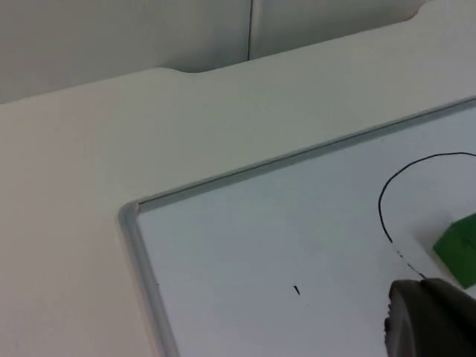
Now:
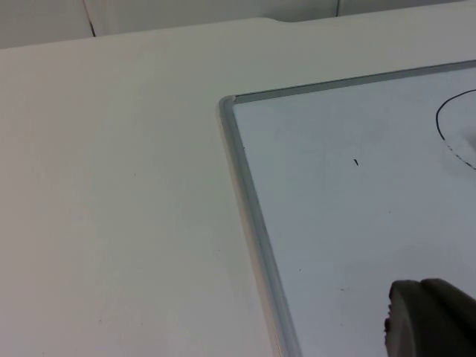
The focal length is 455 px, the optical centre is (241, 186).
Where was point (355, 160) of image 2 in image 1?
[295, 287]
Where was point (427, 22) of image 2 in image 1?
[353, 62]
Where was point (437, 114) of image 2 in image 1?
[379, 202]
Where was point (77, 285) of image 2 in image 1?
out of view
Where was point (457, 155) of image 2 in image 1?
[408, 264]
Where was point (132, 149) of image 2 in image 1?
[6, 311]
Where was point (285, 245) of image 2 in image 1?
out of view
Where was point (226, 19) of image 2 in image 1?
[116, 74]
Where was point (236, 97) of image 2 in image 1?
[140, 204]
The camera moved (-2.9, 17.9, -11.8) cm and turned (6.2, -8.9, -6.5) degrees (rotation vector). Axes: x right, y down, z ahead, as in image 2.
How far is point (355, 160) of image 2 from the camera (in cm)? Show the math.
Same point in image 1: (295, 287)
Lens distortion: small
Corrected for the turn = (295, 287) rotated by (-6.2, 8.9, 6.5) degrees = (356, 354)
Shift in y = 354 - 160 = 194 px
Pixels from centre = 354 - 186 = 168 px
Depth = (focal length × move down - pixels from centre × move ahead) / shift = (455 × 17.9 - 168 × (-11.8)) / 194 = (8144.5 - (-1982.4)) / 194 = 10126.9 / 194 = 52.2 cm
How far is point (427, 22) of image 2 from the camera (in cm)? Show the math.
Same point in image 1: (353, 62)
Lens distortion: small
Corrected for the turn = (353, 62) rotated by (-6.2, 8.9, 6.5) degrees = (439, 126)
Shift in y = 126 - 22 = 104 px
Pixels from centre = 126 - 186 = -60 px
Depth = (focal length × move down - pixels from centre × move ahead) / shift = (455 × 17.9 - (-60) × (-11.8)) / 104 = (8144.5 - 708) / 104 = 7436.5 / 104 = 71.5 cm
